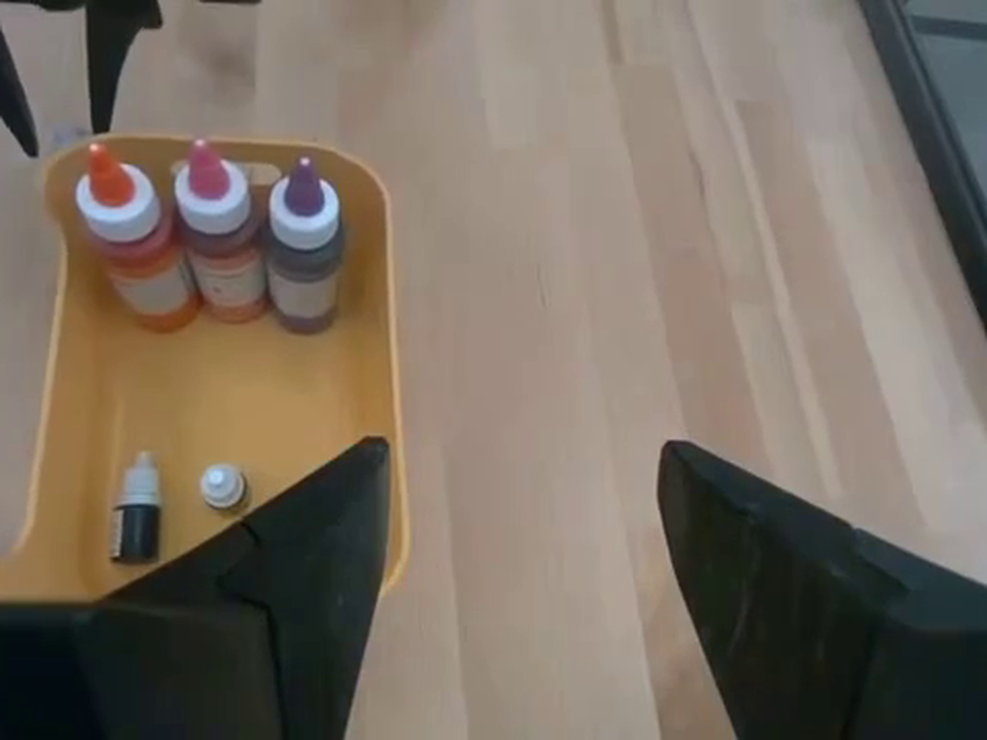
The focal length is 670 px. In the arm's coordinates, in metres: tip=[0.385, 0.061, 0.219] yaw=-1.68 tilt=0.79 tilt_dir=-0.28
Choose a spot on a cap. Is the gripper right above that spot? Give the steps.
Cap: pixel (210, 186)
Where the gripper would land: (405, 601)
Error right in the image ≈ -0.092 m
Error up in the image ≈ 0.141 m
Image right, in the arm's axes = (cos(yaw), sin(yaw)) = (cos(-1.68), sin(-1.68)) = (-0.109, -0.994)
Image up, in the arm's axes = (-sin(yaw), cos(yaw)) = (0.994, -0.109)
Move = error right * image right + error up * image up = -0.092 * (-0.109, -0.994) + 0.141 * (0.994, -0.109) = (0.150, 0.076) m
Target = tip + move = (0.385, 0.061) + (0.150, 0.076) = (0.535, 0.137) m
Distance to move = sqrt(0.150^2 + 0.076^2) = 0.168 m
Lined up (within 0.02 m)? 0.168 >= 0.02, so no
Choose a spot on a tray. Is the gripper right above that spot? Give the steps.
Tray: pixel (256, 397)
Where the gripper would land: (405, 601)
Error right in the image ≈ -0.080 m
Error up in the image ≈ 0.094 m
Image right, in the arm's axes = (cos(yaw), sin(yaw)) = (cos(-1.68), sin(-1.68)) = (-0.109, -0.994)
Image up, in the arm's axes = (-sin(yaw), cos(yaw)) = (0.994, -0.109)
Move = error right * image right + error up * image up = -0.080 * (-0.109, -0.994) + 0.094 * (0.994, -0.109) = (0.102, 0.069) m
Target = tip + move = (0.385, 0.061) + (0.102, 0.069) = (0.487, 0.130) m
Distance to move = sqrt(0.102^2 + 0.069^2) = 0.123 m
Lined up (within 0.02 m)? 0.123 >= 0.02, so no
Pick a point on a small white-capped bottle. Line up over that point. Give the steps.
Small white-capped bottle: pixel (225, 486)
Where the gripper would land: (405, 601)
Error right in the image ≈ -0.082 m
Error up in the image ≈ 0.040 m
Image right, in the arm's axes = (cos(yaw), sin(yaw)) = (cos(-1.68), sin(-1.68)) = (-0.109, -0.994)
Image up, in the arm's axes = (-sin(yaw), cos(yaw)) = (0.994, -0.109)
Move = error right * image right + error up * image up = -0.082 * (-0.109, -0.994) + 0.040 * (0.994, -0.109) = (0.049, 0.077) m
Target = tip + move = (0.385, 0.061) + (0.049, 0.077) = (0.434, 0.138) m
Distance to move = sqrt(0.049^2 + 0.077^2) = 0.091 m
Lined up to begin with (within 0.02 m)? 0.091 >= 0.02, so no
